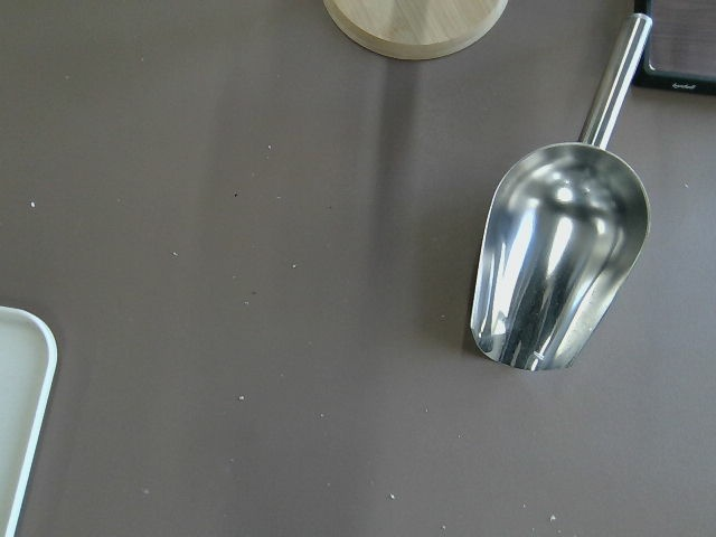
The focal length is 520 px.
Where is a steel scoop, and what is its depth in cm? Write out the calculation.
Position in the image: (559, 270)
Edge pixels: (517, 162), (649, 228)
Apparent size = √((649 - 517)² + (228 - 162)²) = 148 px
Actual size ≈ 9.0 cm
Depth = focal length · actual size / apparent size = 520 · 9.0 / 148 = 31.6 cm
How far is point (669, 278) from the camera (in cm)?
35.6
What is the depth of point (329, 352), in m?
0.35
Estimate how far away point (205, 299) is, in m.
0.36
